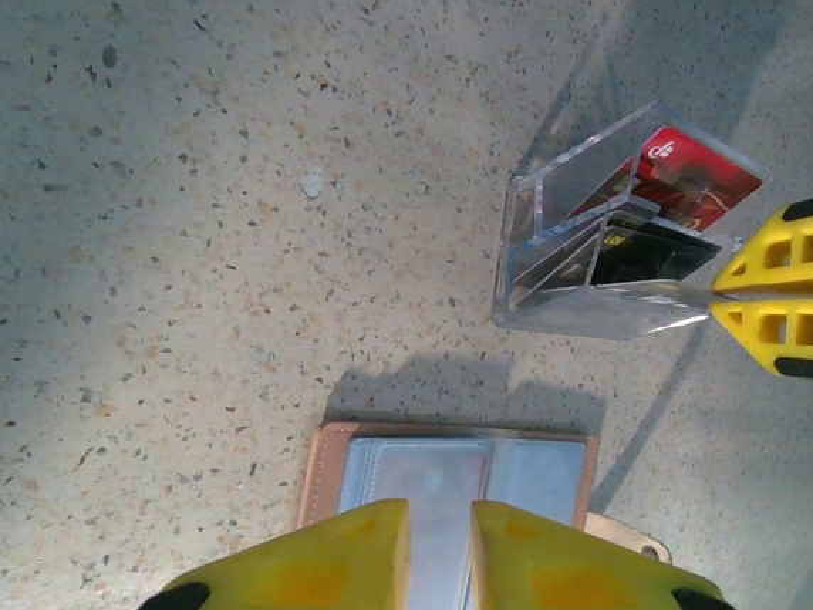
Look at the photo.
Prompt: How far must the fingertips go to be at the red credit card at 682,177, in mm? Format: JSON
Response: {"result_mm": 190}

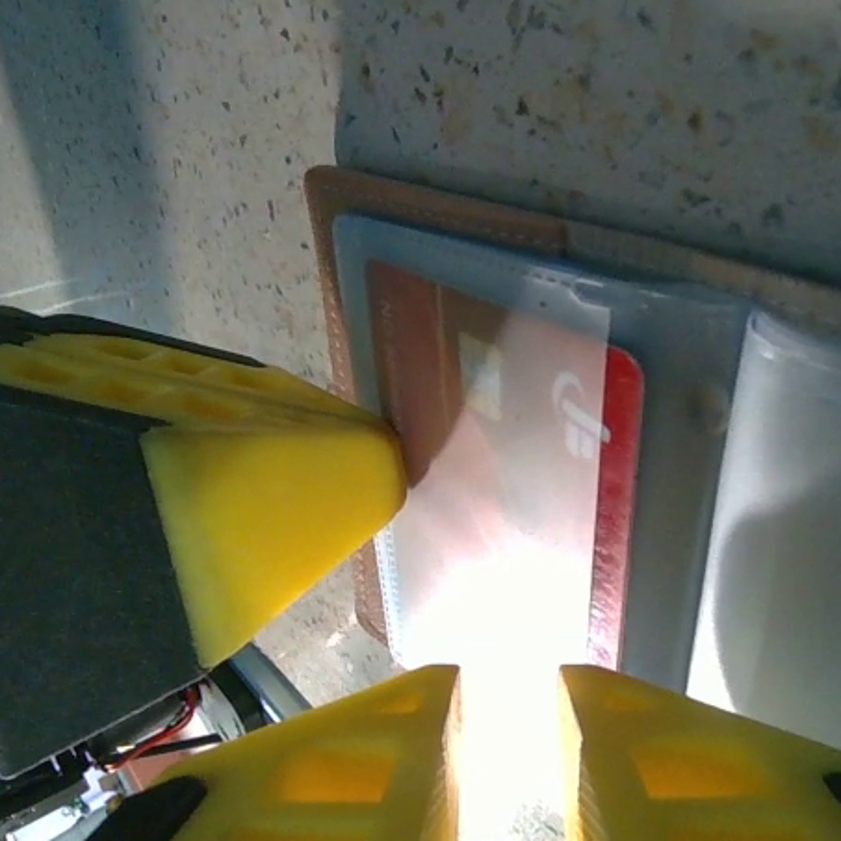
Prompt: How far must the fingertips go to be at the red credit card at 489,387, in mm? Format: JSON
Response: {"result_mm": 41}

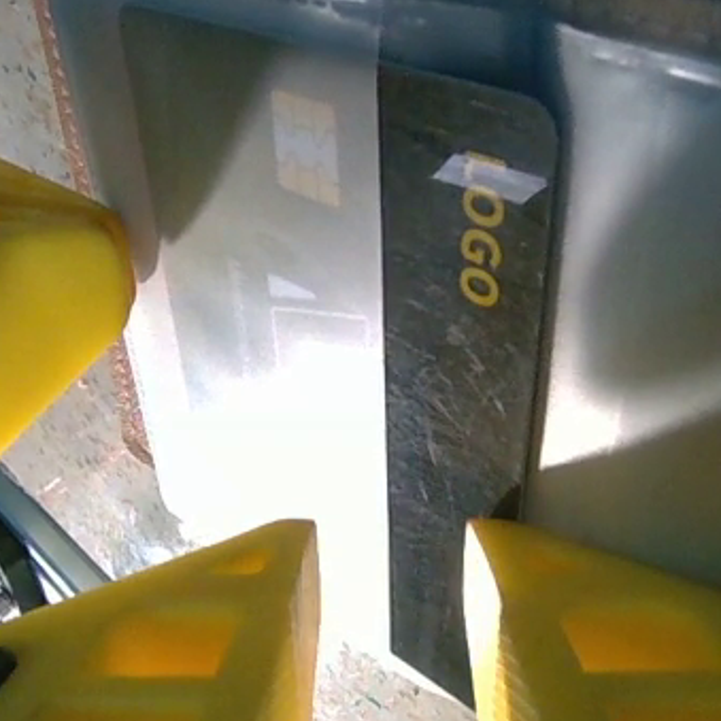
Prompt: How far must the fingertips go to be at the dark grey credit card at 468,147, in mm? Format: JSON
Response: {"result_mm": 49}

